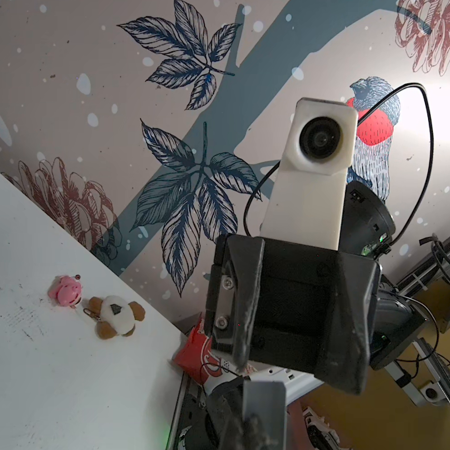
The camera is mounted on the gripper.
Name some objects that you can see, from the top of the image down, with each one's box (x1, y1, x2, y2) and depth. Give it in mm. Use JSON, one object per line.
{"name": "pink plush toy", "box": [49, 275, 82, 308], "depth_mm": 500}
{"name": "brown and white plush toy", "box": [84, 296, 145, 339], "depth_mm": 541}

